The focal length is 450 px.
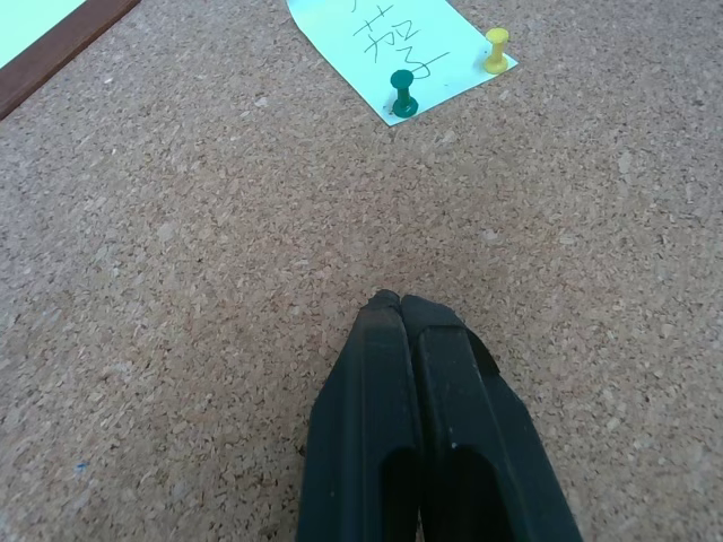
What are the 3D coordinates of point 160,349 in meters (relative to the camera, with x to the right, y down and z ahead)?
(-0.048, 0.018, 0.107)

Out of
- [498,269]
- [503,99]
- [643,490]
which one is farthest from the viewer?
[503,99]

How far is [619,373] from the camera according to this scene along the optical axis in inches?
3.86

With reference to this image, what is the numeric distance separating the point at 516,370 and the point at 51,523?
10.3 cm

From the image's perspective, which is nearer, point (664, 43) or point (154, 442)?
point (154, 442)

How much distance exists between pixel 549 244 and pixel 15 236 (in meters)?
0.147

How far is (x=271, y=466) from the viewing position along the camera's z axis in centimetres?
9.3

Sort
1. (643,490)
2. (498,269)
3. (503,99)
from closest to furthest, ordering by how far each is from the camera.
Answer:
(643,490)
(498,269)
(503,99)

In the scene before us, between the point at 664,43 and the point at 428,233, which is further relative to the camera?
the point at 664,43

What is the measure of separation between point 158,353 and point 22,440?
1.34 inches

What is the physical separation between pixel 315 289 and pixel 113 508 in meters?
0.063

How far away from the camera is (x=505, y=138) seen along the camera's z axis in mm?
131

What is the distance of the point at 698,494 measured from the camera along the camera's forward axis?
0.283 feet

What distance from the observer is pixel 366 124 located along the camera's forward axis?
137 millimetres

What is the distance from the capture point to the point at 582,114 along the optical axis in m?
0.134

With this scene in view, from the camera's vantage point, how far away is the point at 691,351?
0.325ft

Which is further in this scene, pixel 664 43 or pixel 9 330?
pixel 664 43

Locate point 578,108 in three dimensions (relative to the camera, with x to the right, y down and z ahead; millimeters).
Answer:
(66, -51, 135)

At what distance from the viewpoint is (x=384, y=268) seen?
4.47 inches

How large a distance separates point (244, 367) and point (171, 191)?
0.060 metres

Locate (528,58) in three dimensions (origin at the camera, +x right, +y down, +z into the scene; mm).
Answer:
(56, -73, 148)

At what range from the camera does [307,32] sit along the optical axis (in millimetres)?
160

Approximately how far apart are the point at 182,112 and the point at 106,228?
1.85 inches
